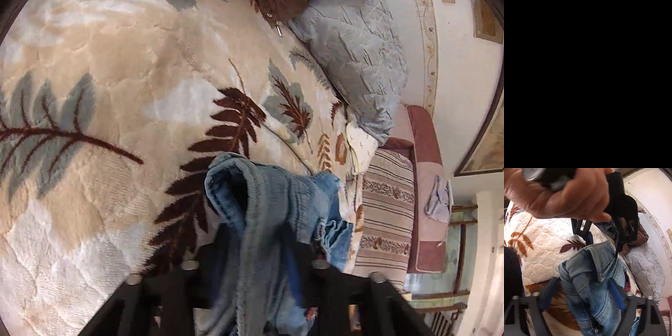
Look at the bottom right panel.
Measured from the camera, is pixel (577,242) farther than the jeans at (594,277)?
Yes

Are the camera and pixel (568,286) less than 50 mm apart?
No

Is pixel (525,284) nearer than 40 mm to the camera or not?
No

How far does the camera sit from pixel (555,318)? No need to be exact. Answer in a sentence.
Pixel (555,318) sits about 83 mm away.

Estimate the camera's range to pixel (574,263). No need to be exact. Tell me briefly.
Around 107 mm.

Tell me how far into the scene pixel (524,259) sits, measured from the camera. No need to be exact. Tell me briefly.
Somewhere near 99 mm.

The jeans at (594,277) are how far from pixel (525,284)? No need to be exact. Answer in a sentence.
That's roughly 108 mm.

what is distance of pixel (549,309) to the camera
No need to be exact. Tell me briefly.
Close to 86 mm.

